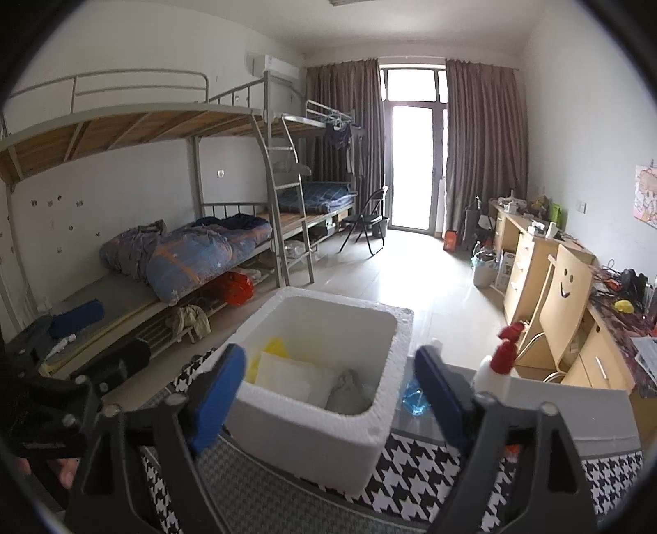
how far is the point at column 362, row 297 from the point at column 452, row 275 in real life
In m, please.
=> 1.08
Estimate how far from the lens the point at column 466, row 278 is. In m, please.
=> 2.33
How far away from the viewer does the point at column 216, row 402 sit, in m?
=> 0.08
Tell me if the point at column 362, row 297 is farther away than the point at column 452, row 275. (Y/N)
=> N
